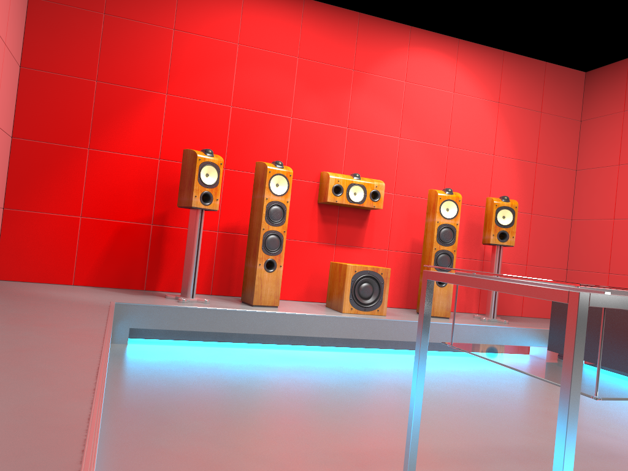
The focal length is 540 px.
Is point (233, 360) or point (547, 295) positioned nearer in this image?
point (547, 295)

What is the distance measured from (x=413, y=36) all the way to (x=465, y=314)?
8.30 ft

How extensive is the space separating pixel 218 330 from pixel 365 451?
1760mm

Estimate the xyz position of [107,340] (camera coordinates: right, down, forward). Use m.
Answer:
(-0.82, 0.42, 2.17)

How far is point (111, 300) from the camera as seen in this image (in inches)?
132

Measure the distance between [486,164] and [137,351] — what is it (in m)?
3.54

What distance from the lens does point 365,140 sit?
469 centimetres

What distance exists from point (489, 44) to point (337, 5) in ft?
5.06

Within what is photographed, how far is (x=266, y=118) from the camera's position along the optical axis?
4.40 metres

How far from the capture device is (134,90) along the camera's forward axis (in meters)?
4.06

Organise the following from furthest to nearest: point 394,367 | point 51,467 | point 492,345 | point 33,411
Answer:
point 394,367 → point 492,345 → point 33,411 → point 51,467

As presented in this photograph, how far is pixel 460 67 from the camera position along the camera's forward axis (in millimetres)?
4992

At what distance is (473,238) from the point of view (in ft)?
16.6

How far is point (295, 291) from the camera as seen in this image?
450 centimetres

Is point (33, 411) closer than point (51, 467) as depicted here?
No

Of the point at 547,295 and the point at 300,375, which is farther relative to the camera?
the point at 300,375

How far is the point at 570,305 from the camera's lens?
1009mm

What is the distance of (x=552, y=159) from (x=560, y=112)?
1.57ft

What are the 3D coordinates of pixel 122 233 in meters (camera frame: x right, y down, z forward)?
(-1.42, -0.01, 4.05)

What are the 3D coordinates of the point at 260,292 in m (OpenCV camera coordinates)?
(-0.37, 0.40, 3.83)

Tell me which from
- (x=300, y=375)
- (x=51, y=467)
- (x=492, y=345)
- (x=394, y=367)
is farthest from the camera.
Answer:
(x=394, y=367)

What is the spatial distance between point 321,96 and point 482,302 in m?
2.41

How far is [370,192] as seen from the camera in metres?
4.71
